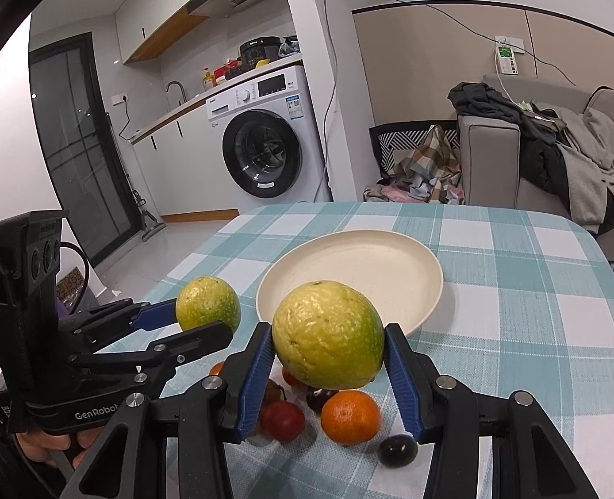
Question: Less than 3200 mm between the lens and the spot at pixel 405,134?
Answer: Yes

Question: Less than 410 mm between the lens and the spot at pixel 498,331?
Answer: Yes

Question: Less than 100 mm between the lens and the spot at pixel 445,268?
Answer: No

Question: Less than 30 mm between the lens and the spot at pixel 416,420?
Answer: No

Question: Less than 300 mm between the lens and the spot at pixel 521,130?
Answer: No

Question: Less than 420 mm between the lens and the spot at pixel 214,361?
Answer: Yes

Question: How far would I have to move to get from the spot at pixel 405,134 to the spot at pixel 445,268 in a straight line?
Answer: 1394 mm

